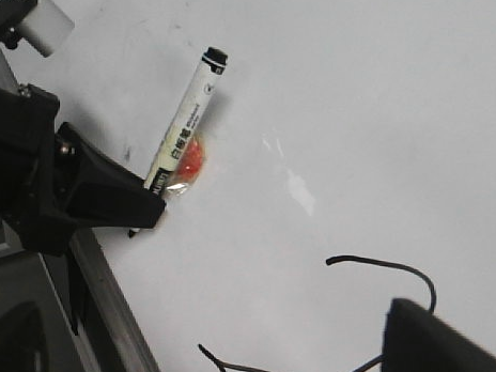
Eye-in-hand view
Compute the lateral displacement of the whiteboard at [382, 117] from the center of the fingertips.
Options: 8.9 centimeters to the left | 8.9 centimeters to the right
8.9 centimeters to the right

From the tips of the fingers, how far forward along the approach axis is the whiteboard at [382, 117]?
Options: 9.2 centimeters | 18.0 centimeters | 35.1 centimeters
18.0 centimeters

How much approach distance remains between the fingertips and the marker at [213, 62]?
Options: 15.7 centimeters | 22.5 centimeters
22.5 centimeters

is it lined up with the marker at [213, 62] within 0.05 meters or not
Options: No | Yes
Yes

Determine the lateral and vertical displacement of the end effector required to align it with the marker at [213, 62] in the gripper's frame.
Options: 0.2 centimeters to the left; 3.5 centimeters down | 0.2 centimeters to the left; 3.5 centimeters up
0.2 centimeters to the left; 3.5 centimeters up

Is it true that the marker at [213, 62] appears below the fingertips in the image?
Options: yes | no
no

